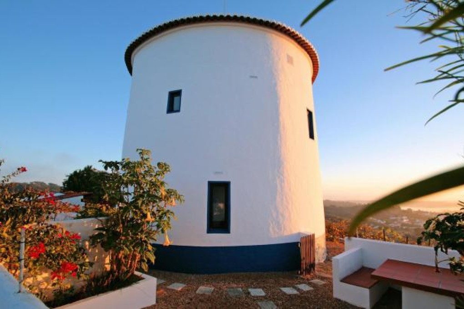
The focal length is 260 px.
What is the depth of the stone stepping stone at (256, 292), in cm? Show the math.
Endpoints: (249, 292), (264, 292)
True span ≈ 34.6 cm
Span in the image = 264 - 249 = 15 px
Distance = focal length · true span / span in the image = 260 · 34.6 / 15 = 599.7 cm
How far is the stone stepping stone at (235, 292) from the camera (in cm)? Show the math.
Endpoints: (227, 292), (242, 290)
True span ≈ 33.8 cm
Span in the image = √((242 - 227)² + (292 - 290)²) = 15 px
Distance = focal length · true span / span in the image = 260 · 33.8 / 15 = 585.9 cm
